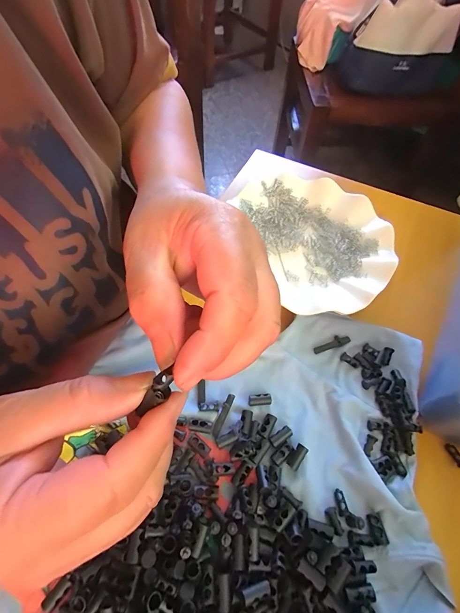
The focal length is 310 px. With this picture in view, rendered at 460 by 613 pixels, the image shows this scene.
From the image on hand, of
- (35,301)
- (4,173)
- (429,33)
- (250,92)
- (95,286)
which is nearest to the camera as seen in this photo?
(4,173)

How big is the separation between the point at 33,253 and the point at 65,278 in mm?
22

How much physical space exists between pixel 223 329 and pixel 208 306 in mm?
10

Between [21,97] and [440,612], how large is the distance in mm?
371

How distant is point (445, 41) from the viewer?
2.427 ft

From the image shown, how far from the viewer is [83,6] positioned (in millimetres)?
174

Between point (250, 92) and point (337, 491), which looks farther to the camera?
point (250, 92)

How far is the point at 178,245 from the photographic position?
136 mm

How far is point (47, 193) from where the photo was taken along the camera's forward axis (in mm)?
167

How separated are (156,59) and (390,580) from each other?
415mm

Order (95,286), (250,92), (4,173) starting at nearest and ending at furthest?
(4,173)
(95,286)
(250,92)

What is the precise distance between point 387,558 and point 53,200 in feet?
1.00

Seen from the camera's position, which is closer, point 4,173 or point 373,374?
point 4,173

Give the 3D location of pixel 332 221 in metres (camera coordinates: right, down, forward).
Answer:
(0.117, -0.097, 0.355)

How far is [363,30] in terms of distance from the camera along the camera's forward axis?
2.639 ft

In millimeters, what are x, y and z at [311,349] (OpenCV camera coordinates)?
(75, 40, 282)

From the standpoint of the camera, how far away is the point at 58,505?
0.10 metres

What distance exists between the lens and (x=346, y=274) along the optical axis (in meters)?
0.32

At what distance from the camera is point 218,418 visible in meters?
0.25

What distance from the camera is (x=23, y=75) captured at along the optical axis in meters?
0.15

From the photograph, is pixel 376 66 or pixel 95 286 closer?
pixel 95 286

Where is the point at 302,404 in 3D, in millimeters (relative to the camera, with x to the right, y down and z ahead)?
(60, 82, 257)

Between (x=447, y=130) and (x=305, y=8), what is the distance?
0.63 meters
